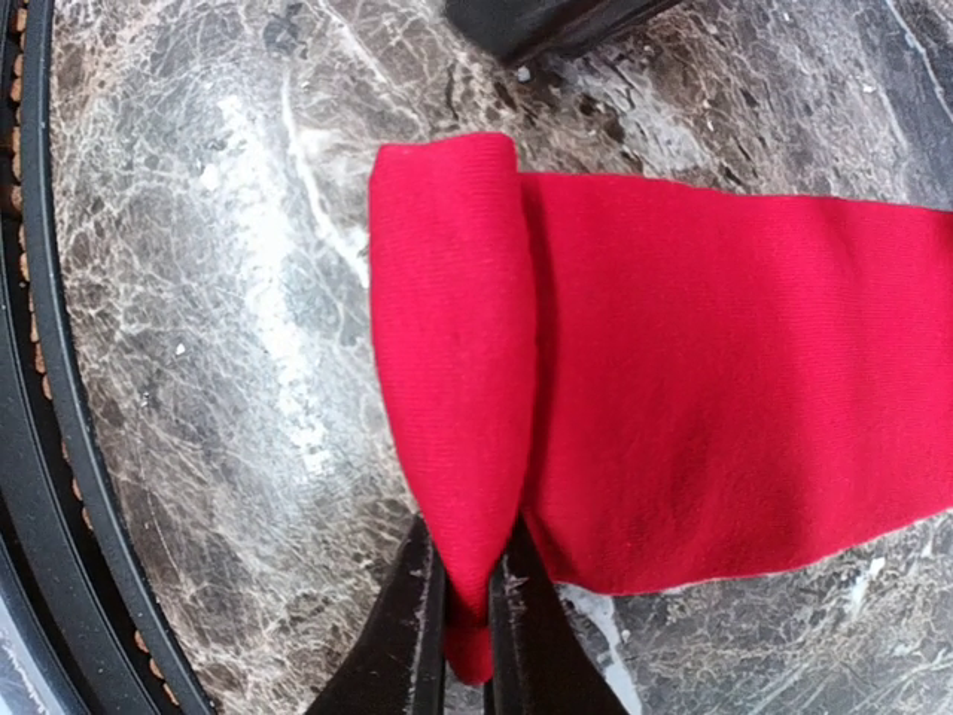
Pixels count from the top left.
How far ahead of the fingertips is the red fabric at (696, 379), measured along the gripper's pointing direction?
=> Roughly 0.8in ahead of the tips.
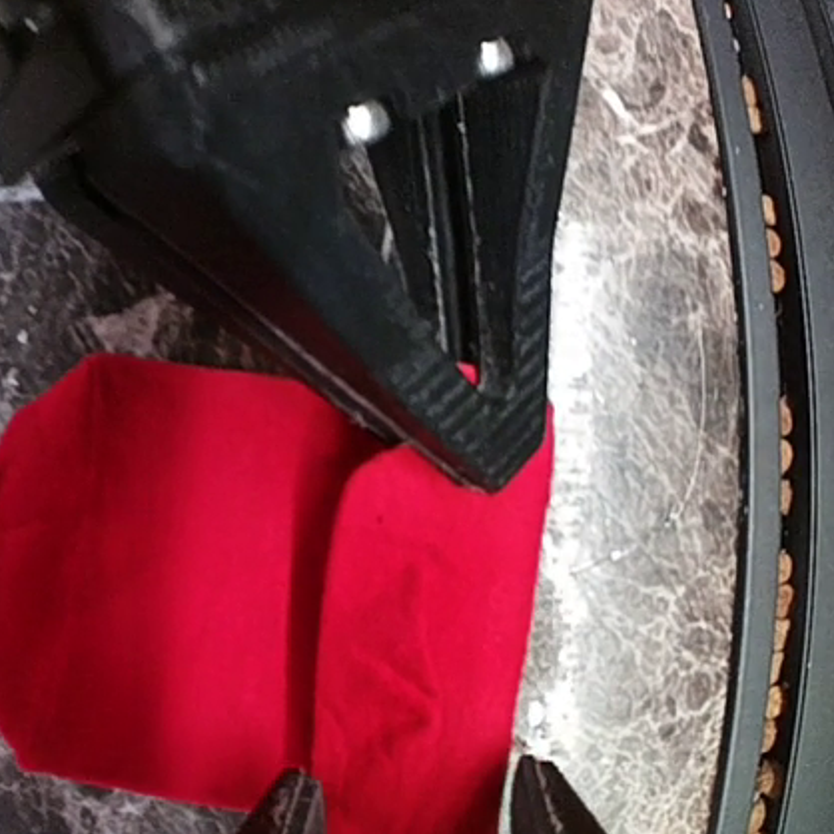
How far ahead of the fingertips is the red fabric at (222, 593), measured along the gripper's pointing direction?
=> Roughly 1.2in ahead of the tips.
